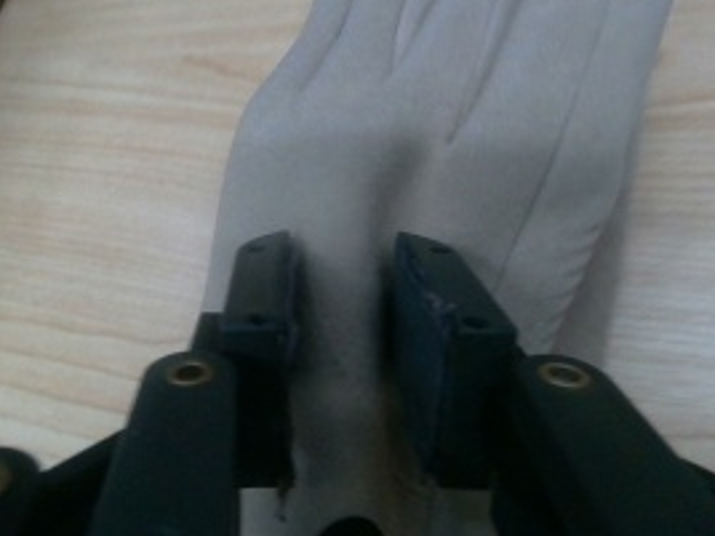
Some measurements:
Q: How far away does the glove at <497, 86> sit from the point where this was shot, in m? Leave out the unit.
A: 0.104
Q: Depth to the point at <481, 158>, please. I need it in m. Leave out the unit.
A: 0.103
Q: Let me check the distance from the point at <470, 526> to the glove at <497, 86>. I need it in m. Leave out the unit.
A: 0.072
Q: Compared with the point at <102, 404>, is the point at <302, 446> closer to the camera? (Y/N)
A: Y
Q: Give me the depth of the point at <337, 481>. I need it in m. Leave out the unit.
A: 0.083
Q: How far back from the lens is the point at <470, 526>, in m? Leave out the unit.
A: 0.088
